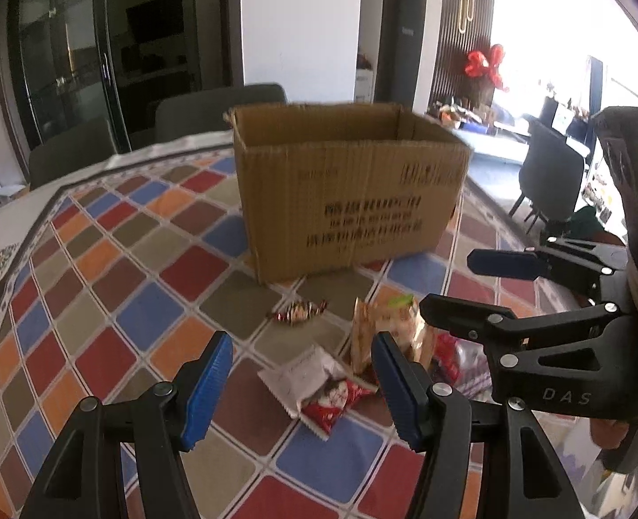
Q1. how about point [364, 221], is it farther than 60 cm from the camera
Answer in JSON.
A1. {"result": false}

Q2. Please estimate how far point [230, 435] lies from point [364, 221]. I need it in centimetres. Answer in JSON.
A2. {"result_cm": 22.7}

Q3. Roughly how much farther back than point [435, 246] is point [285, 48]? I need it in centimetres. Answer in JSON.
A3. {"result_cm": 72.4}

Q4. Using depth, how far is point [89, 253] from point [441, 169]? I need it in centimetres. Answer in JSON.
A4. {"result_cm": 47.4}

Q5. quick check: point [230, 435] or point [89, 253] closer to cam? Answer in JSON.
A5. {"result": "point [230, 435]"}

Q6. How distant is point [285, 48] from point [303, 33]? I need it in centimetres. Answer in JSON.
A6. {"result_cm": 12.5}

